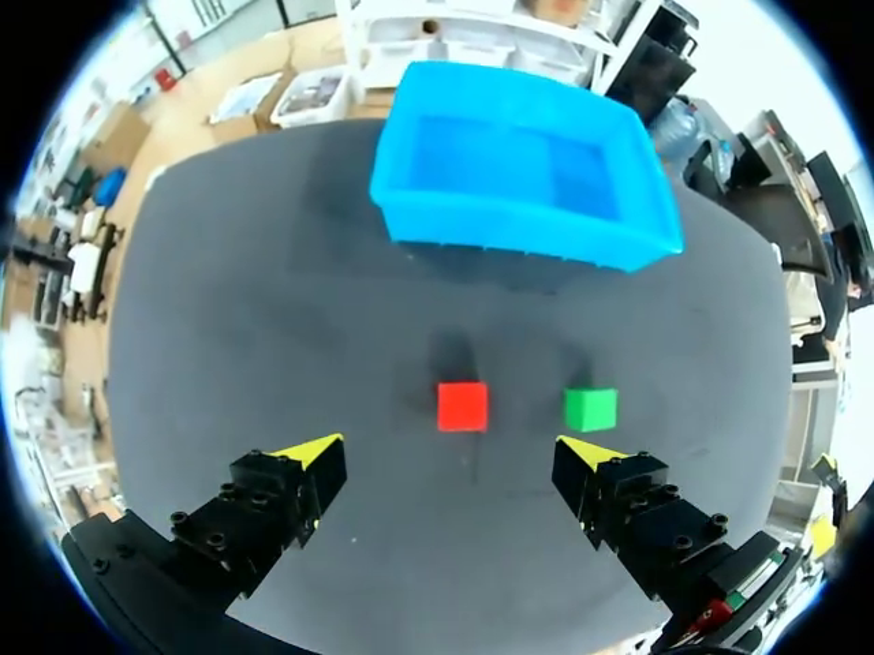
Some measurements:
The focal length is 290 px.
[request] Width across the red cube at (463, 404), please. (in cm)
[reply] 3.2 cm
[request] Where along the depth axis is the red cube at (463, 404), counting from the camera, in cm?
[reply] 17.7 cm
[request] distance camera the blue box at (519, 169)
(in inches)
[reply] 9.2 in
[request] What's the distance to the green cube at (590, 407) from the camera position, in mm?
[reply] 183 mm
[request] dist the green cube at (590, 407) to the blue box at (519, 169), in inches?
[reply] 8.4 in
